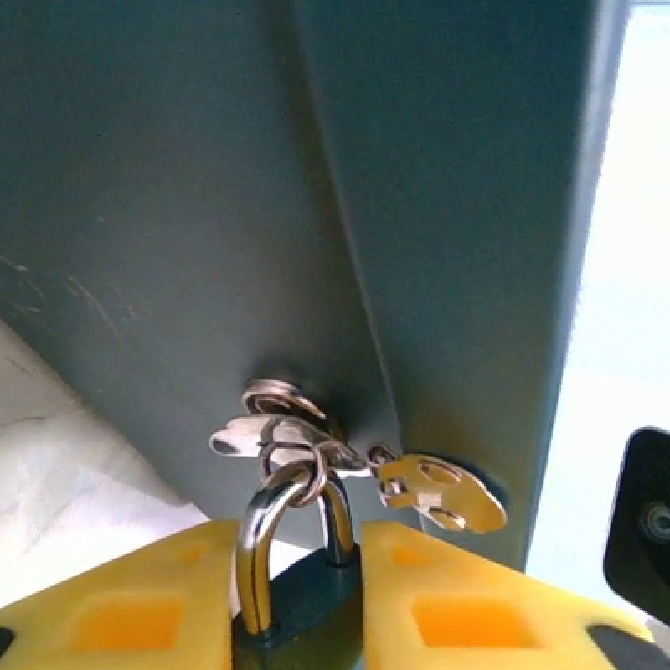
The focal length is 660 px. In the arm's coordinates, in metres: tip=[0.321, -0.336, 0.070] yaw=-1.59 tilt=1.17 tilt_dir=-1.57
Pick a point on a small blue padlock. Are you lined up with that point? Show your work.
Small blue padlock: at (312, 617)
Going straight down, the gripper lands at: (27, 472)
Error right in the picture ≈ -0.013 m (measured parallel to the ground, though from here the point appears right of the landing spot)
Error up in the picture ≈ 0.005 m (measured parallel to the ground, though from here the point appears below the landing spot)
Picture right, in the arm's axes = (cos(yaw), sin(yaw)) = (cos(-1.59), sin(-1.59)) = (-0.019, -1.000)
Picture up, in the arm's axes = (-sin(yaw), cos(yaw)) = (1.000, -0.019)
Move = error right × picture right + error up × picture up = -0.013 × (-0.019, -1.000) + 0.005 × (1.000, -0.019) = (0.005, 0.013) m
Goal = tip + move = (0.321, -0.336) + (0.005, 0.013) = (0.326, -0.323) m
Length of the move = √(0.005² + 0.013²) = 0.014 m
Lined up (within 0.02 m)? 0.014 < 0.02, so yes
